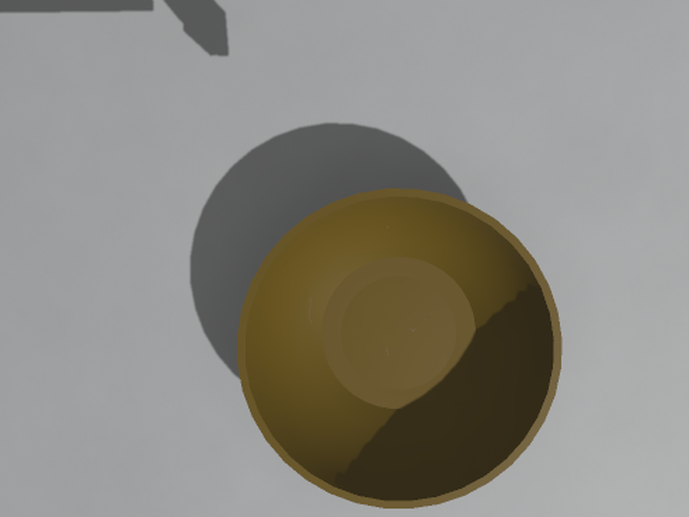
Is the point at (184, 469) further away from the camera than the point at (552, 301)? yes
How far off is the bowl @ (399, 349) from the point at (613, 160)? approx. 0.116 m
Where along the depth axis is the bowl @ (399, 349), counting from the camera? approx. 0.339 m
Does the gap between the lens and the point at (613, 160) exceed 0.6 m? no
